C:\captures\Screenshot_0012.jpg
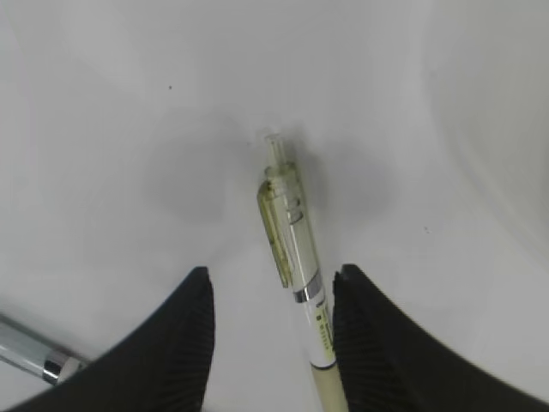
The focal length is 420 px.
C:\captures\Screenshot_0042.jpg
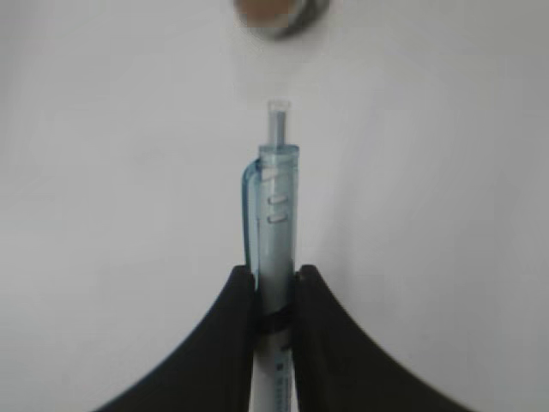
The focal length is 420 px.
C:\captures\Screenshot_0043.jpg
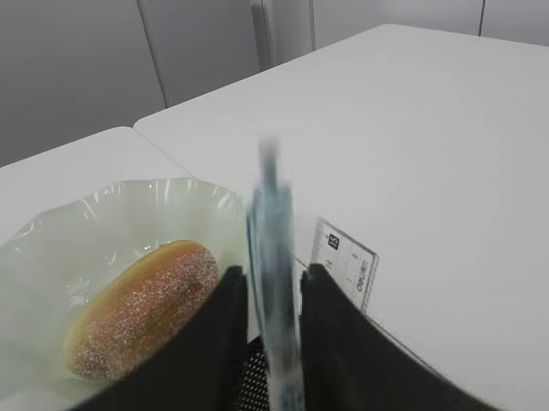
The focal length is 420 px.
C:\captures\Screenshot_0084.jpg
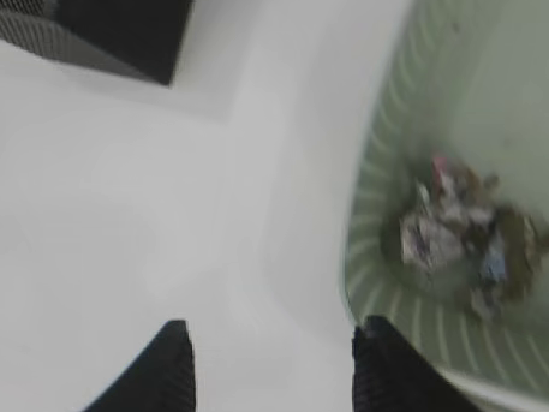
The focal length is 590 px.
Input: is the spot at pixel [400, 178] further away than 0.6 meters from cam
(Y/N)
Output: N
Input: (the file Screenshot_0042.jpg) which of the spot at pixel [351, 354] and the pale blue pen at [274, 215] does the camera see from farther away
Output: pale blue pen at [274, 215]
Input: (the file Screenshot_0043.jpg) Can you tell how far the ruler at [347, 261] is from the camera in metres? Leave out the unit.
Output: 0.154
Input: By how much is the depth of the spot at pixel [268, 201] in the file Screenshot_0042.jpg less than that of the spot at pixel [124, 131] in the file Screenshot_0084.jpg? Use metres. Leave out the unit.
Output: 0.195
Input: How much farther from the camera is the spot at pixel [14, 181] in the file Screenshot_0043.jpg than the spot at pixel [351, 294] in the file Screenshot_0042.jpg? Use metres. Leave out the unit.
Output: 0.346
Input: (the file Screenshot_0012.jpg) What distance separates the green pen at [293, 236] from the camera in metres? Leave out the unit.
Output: 0.146
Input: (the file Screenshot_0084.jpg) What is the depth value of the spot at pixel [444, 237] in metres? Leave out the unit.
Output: 0.260
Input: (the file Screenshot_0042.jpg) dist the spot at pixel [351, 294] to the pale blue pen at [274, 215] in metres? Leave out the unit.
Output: 0.119
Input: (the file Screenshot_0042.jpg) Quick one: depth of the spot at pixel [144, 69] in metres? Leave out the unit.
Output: 0.270
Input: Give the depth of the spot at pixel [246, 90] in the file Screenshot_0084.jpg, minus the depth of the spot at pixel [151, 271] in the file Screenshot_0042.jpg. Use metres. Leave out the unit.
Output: 0.051
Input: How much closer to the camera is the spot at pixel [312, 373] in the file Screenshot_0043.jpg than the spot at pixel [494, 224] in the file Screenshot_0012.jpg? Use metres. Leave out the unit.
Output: 0.059
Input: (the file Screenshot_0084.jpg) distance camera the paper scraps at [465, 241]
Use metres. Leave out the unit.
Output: 0.263
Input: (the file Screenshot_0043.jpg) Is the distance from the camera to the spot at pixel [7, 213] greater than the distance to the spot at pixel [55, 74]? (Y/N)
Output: N
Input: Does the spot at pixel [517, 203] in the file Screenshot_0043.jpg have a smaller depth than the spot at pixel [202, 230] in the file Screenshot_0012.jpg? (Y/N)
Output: N
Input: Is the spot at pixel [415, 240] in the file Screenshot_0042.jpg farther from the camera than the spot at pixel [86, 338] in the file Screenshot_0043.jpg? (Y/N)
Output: N
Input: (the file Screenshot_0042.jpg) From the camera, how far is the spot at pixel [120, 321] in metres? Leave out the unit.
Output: 0.236
